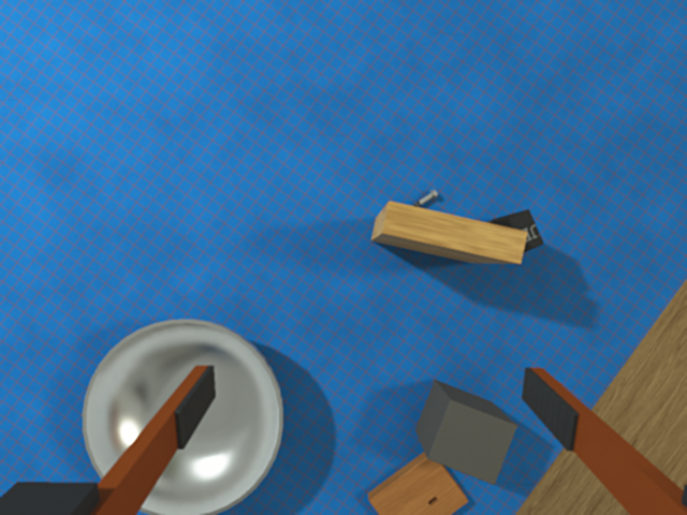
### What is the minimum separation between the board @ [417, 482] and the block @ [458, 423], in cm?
0.9

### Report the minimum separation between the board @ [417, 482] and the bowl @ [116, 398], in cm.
9.8

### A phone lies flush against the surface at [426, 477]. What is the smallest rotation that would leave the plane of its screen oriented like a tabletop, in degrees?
0

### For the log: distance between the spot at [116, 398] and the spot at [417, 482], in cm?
26.9

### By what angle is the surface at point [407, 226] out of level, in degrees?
0

